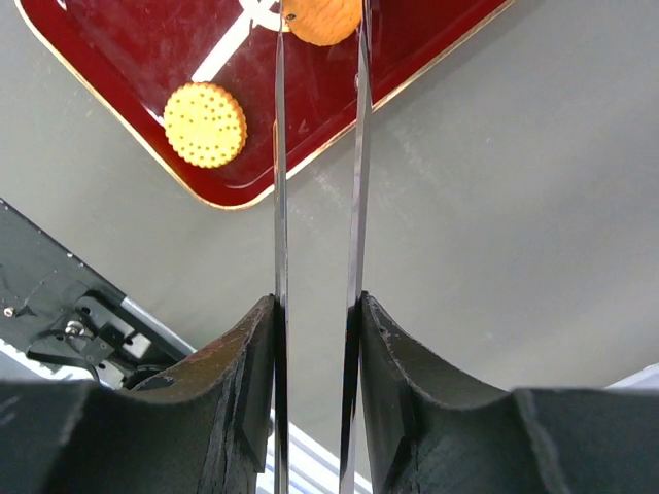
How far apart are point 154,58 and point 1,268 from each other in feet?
0.674

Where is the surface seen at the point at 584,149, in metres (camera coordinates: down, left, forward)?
(-0.061, -0.154, 0.242)

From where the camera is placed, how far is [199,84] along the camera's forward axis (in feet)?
0.734

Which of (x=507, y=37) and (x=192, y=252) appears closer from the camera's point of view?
(x=507, y=37)

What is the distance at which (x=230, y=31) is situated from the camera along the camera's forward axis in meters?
0.219

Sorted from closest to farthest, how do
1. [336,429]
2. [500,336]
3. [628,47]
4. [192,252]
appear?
[628,47] → [192,252] → [500,336] → [336,429]

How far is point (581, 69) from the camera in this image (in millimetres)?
221

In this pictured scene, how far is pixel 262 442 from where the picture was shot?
4.37 inches

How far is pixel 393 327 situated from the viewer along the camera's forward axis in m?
0.111

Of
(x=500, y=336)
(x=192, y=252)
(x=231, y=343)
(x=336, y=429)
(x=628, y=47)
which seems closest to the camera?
(x=231, y=343)

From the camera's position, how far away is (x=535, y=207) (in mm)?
261

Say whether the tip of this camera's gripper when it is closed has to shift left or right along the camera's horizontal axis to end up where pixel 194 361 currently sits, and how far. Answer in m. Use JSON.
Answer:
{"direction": "left", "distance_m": 0.026}

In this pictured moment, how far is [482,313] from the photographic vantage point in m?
0.302

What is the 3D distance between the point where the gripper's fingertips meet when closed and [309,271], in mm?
144

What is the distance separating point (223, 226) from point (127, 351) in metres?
0.145

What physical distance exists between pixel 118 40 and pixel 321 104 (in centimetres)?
11.8

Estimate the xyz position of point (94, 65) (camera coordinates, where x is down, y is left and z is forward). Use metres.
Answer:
(-0.104, 0.132, 0.224)

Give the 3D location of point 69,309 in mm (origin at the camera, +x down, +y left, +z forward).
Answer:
(46, 205, 314)

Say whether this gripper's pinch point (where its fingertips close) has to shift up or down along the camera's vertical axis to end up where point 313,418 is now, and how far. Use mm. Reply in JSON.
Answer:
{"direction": "down", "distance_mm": 133}

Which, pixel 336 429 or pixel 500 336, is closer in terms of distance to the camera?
pixel 500 336

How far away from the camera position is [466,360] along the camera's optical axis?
0.325 metres

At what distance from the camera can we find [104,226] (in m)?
0.284

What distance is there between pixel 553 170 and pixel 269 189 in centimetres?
17.6

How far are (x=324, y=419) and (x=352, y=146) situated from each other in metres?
0.248

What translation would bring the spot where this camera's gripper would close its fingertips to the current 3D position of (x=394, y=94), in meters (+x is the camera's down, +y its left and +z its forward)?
(-0.104, -0.039, 0.066)

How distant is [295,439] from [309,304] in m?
0.156
